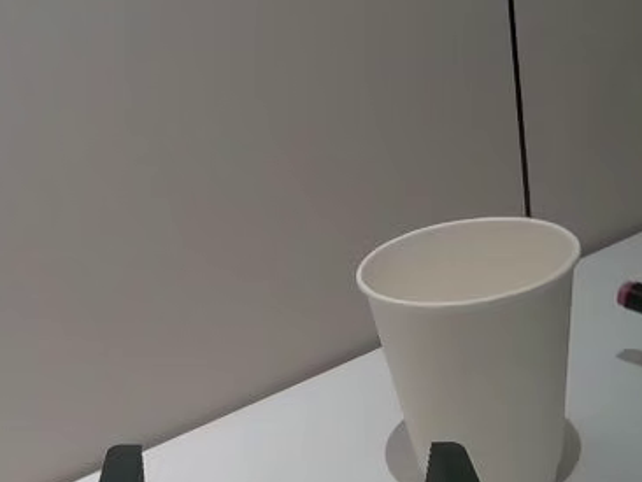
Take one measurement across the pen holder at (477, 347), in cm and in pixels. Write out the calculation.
Actual span ≈ 7.3 cm
Opposite edges: (384, 355), (566, 367)
Span in the image = sqrt((566 - 384)^2 + (367 - 355)^2) = 182 px
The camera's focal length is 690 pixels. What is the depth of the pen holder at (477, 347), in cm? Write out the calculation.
Distance = focal length * actual span / span in the image = 690 * 7.3 / 182 = 27.7 cm
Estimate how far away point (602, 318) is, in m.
0.431
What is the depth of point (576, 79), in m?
0.467
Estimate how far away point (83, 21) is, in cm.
34.0
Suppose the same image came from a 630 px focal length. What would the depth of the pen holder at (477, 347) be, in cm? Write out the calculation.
Distance = focal length * actual span / span in the image = 630 * 7.3 / 182 = 25.3 cm
